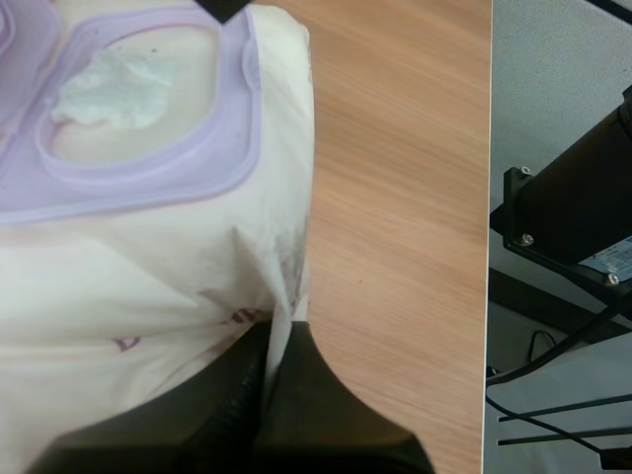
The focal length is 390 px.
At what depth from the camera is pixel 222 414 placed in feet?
0.216

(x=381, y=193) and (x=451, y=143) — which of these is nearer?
(x=381, y=193)

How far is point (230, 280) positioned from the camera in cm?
14.8

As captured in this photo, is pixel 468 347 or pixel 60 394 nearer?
pixel 60 394

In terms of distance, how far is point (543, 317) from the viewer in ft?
4.206

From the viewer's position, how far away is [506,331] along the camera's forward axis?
47.80 inches

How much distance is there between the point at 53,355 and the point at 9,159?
0.327 feet

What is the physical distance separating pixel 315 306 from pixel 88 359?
97mm

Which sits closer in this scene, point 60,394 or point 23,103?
point 60,394

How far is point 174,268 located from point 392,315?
0.368 feet

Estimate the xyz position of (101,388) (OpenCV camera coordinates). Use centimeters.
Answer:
(-8.1, 5.6, 13.9)

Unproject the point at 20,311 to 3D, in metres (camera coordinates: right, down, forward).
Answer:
(-0.108, 0.027, 0.135)

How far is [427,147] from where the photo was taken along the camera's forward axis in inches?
11.12

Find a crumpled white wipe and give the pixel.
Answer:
(107,89)

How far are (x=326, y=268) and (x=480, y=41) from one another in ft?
1.113

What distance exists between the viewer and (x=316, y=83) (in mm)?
281

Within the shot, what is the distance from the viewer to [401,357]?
19.1 centimetres

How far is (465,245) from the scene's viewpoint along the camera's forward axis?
24.4 centimetres
